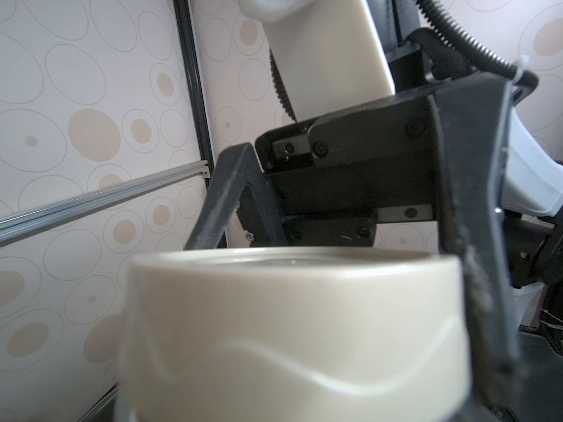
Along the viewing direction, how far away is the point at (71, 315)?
roughly 0.539 meters
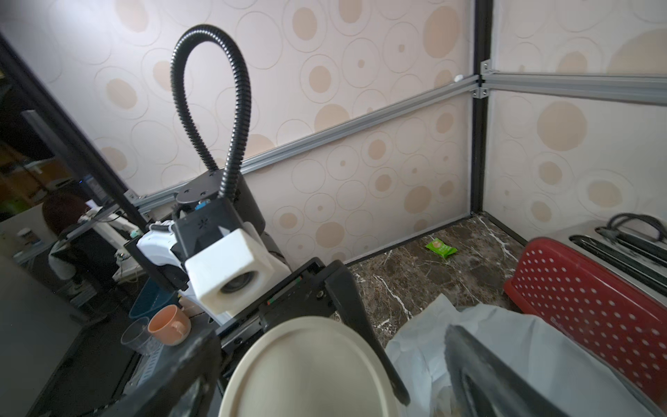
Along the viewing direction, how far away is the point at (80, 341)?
roughly 2.066 meters
